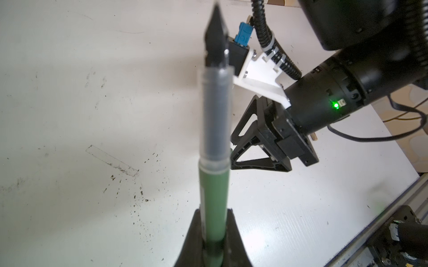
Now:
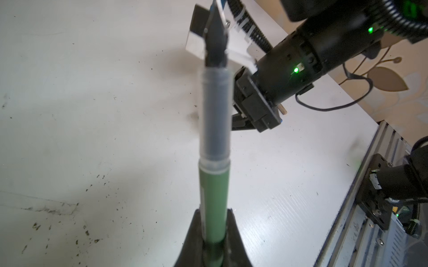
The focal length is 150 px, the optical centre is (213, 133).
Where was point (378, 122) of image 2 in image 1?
[420, 173]
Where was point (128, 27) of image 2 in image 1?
[191, 33]
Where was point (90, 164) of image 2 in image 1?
[149, 144]
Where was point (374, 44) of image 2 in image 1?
moved
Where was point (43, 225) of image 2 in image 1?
[116, 178]
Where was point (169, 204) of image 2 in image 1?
[199, 191]
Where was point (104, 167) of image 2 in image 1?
[158, 148]
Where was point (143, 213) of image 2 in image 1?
[180, 191]
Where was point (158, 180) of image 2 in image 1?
[194, 169]
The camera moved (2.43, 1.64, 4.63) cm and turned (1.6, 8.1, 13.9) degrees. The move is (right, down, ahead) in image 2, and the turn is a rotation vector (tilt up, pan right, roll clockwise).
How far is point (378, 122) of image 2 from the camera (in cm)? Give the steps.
Match in image 1: (420, 173)
Lens distortion: small
With the camera's turn undone = (420, 173) rotated by (-1.6, -8.1, -13.9) degrees = (372, 130)
Parallax in y = 130 − 122 = 8 px, too small to triangulate
Depth by eye ≈ 54.4 cm
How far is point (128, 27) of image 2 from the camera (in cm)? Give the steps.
Match in image 1: (191, 33)
Lens distortion: small, but non-square pixels can throw off triangulation
Depth by eye ≈ 33.9 cm
